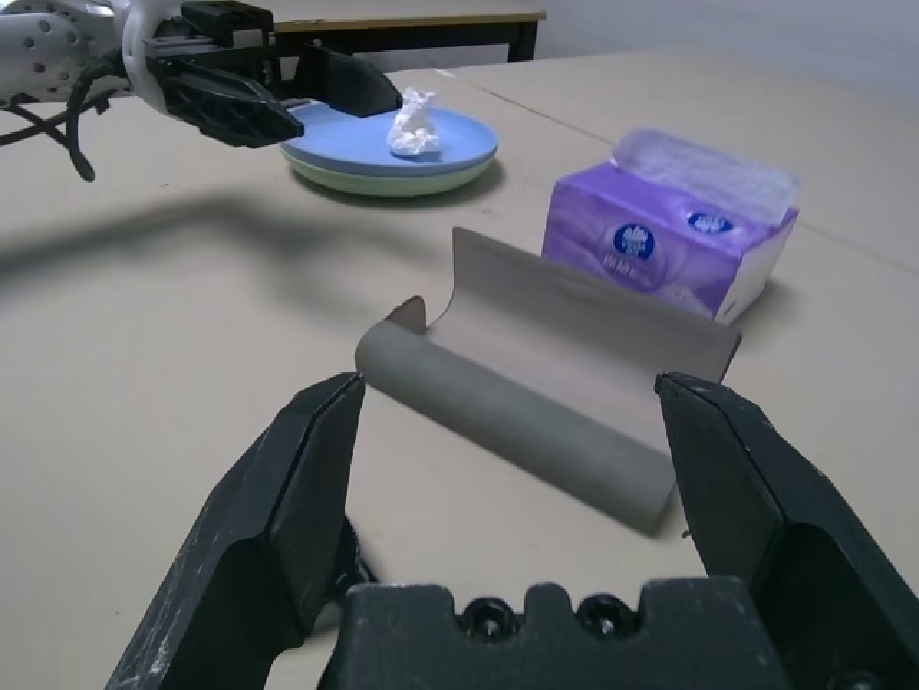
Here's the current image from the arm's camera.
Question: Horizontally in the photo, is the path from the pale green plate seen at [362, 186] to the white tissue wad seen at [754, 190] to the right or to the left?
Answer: right

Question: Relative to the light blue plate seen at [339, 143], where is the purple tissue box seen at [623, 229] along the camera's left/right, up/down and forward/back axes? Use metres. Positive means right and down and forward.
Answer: [0.203, 0.120, -0.200]

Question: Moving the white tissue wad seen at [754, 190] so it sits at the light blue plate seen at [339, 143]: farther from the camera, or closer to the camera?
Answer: farther

